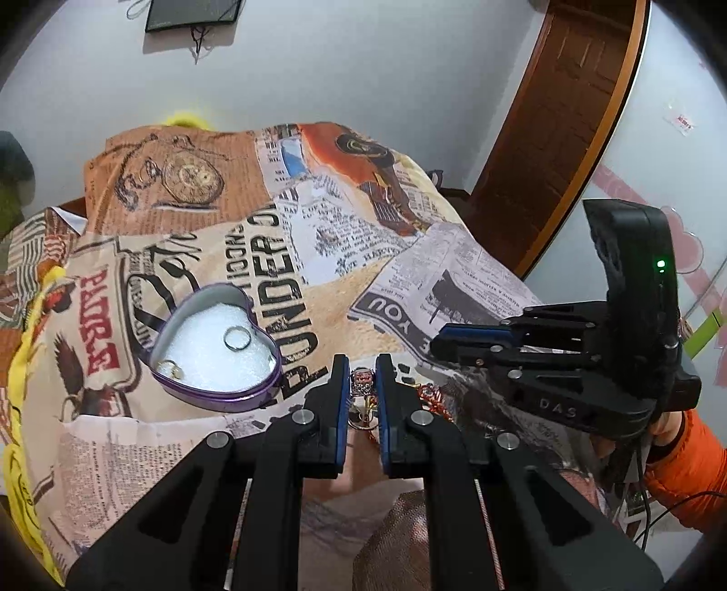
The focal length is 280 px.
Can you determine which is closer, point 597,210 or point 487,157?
point 597,210

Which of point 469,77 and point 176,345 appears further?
point 469,77

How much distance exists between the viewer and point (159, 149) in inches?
14.40

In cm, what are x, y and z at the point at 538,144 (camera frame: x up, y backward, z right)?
(103.8, -147.2, 121.5)

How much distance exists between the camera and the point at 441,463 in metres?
0.060

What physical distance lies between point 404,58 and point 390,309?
1.579 m

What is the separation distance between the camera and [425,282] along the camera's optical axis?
11.17 inches

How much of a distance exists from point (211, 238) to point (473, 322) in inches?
13.27

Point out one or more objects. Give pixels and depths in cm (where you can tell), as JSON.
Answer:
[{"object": "ornate ring", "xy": [362, 381]}, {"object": "heart tin", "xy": [213, 350], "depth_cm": 18.7}]

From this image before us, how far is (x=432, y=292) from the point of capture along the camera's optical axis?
287 millimetres

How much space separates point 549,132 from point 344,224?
192.4cm

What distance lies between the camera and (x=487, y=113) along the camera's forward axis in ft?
5.378

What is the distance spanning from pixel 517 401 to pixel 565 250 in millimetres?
1250

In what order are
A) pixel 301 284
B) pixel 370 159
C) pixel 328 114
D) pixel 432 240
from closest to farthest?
pixel 301 284 → pixel 432 240 → pixel 370 159 → pixel 328 114

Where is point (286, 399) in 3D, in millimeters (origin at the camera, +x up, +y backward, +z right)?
(-79, -191, -58)

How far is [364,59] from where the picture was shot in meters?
1.057

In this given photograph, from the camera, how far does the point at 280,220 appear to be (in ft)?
1.101

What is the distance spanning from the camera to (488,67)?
4.283ft
